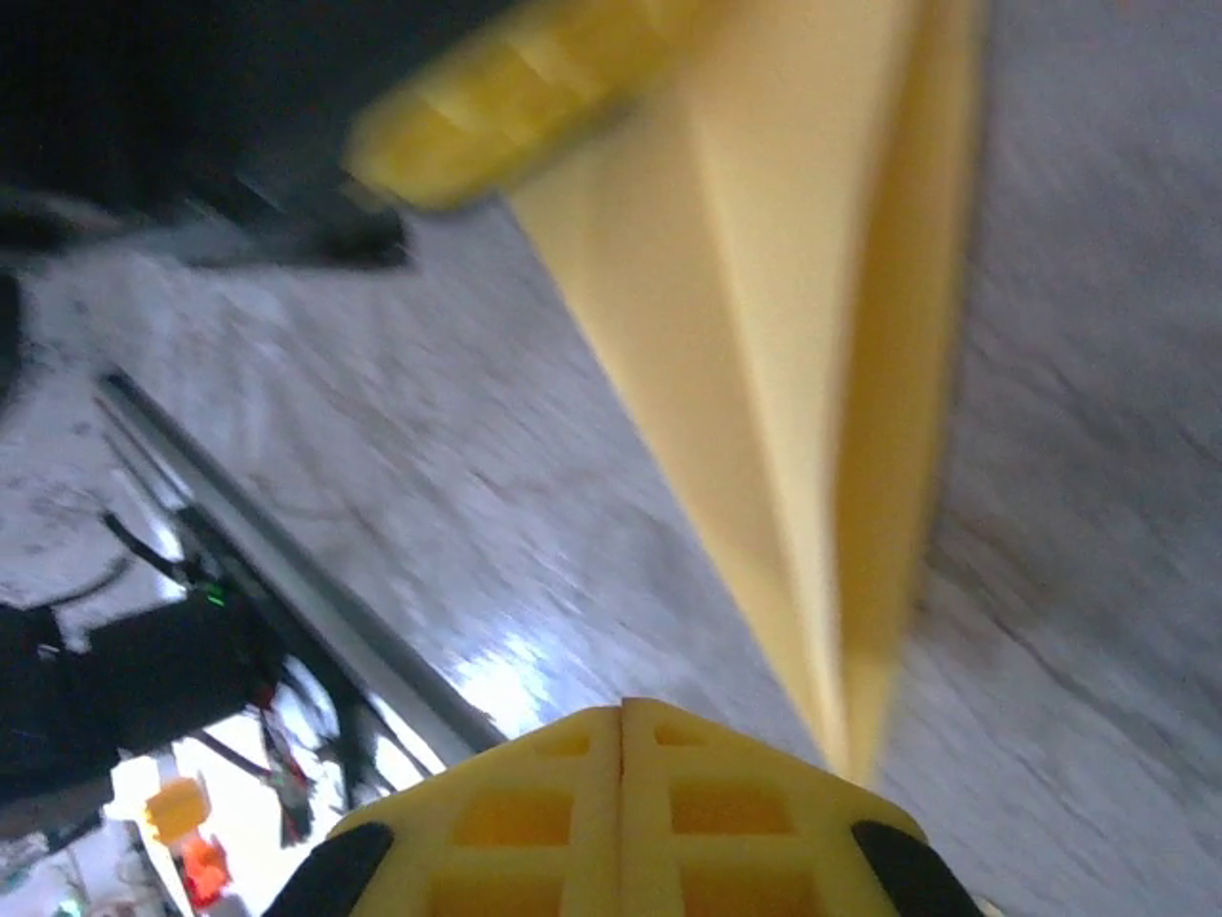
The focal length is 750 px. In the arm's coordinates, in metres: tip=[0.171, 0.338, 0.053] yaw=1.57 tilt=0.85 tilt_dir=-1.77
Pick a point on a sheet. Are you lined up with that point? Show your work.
Sheet: pixel (821, 480)
Spot straight below the gripper: (796, 636)
Gap right in the picture ≈ 0.004 m
Gap up in the picture ≈ 0.027 m
Picture right, in the arm's axes = (cos(yaw), sin(yaw)) = (cos(1.57), sin(1.57)) = (0.001, 1.000)
Picture up, in the arm's axes = (-sin(yaw), cos(yaw)) = (-1.000, 0.001)
Move = gap right × picture right + gap up × picture up = 0.004 × (0.001, 1.000) + 0.027 × (-1.000, 0.001) = (-0.027, 0.004) m
New position = tip + move = (0.171, 0.338) + (-0.027, 0.004) = (0.144, 0.342) m
Length of the move = √((-0.027)² + 0.004²) = 0.027 m
Lined up (within 0.02 m)? 0.027 ≥ 0.02, so no
